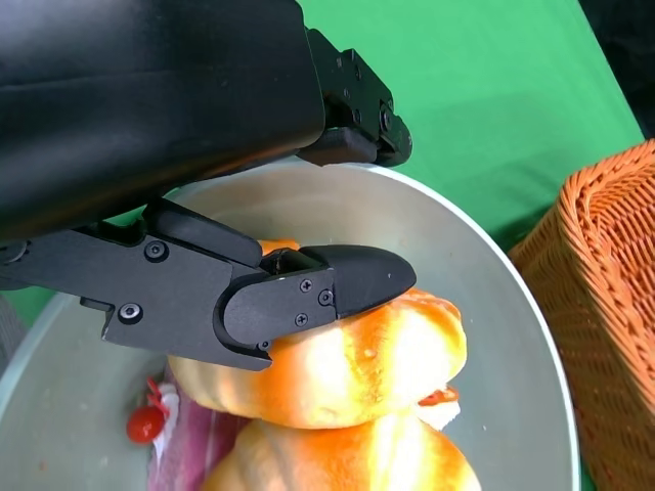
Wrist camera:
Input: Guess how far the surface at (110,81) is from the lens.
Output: about 6.0 cm
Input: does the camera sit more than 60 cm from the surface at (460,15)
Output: no
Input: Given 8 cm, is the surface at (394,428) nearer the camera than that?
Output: no
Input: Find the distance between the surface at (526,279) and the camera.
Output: about 27.0 cm
